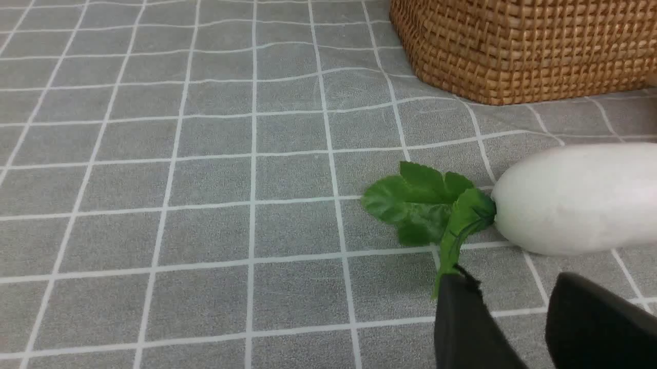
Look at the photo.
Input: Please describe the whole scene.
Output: A grey cloth with white grid lines covers the surface. On the right is a smooth white object with green leaves, which looks like a toy radish, and part of a brown woven basket is visible at the top right. Dark gripper fingers reach in from the bottom right.
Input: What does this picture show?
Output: A white vegetable-like object with green leaves lies on a grey cloth with a white grid, near a woven basket and dark gripper fingers.
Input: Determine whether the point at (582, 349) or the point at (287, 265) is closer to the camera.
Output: the point at (582, 349)
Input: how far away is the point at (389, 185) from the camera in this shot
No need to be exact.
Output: about 0.25 m
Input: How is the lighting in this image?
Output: Fairly dim and soft
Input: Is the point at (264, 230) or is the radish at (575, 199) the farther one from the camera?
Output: the point at (264, 230)
